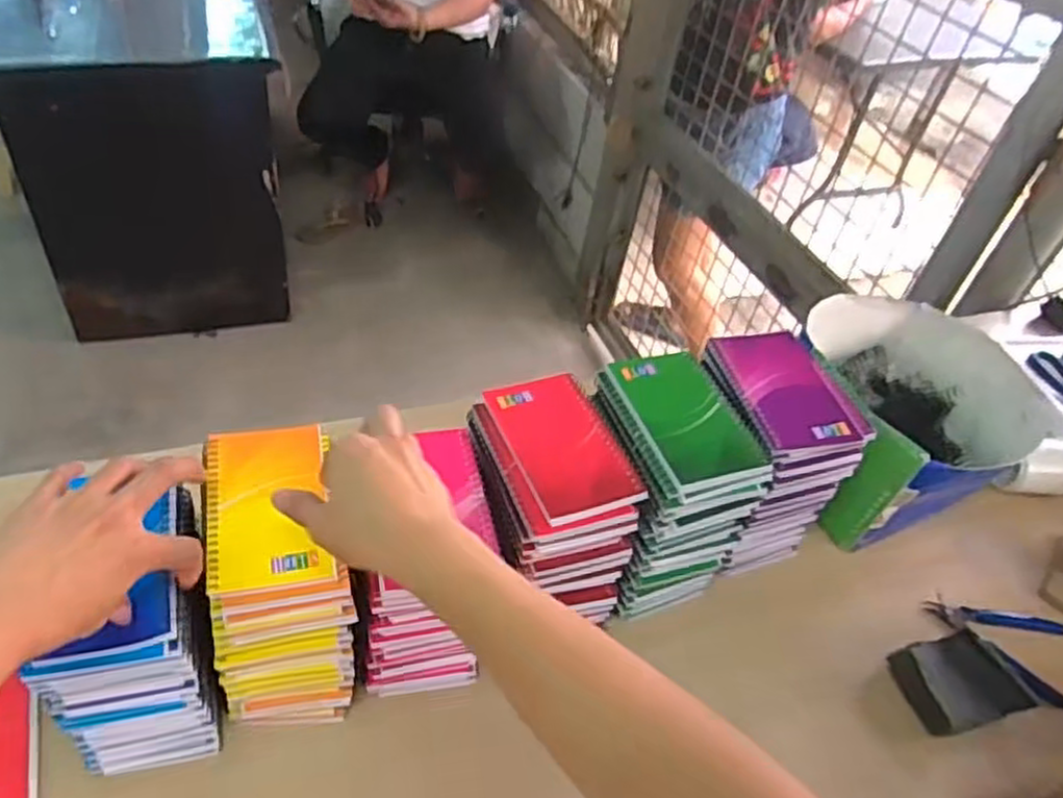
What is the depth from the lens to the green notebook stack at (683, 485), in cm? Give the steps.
Edges: (664, 354), (690, 599)
Real size parallel to the image plane ≈ 21.9 cm
Size in the image = √((690 − 664)² + (599 − 354)²) = 246 px
Focal length ≈ 770 px
Distance = focal length × real size / size in the image = 770 × 21.9 / 246 = 68.5 cm
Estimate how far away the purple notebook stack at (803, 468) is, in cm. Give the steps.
Edges: (780, 331), (780, 561)
Real size parallel to the image plane ≈ 21.7 cm
Size in the image = 561 − 331 = 230 px
Distance = focal length × real size / size in the image = 770 × 21.7 / 230 = 72.6 cm
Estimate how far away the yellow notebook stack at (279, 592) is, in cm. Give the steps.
Edges: (260, 431), (296, 723)
Real size parallel to the image plane ≈ 23.3 cm
Size in the image = √((296 − 260)² + (723 − 431)²) = 294 px
Distance = focal length × real size / size in the image = 770 × 23.3 / 294 = 61.0 cm
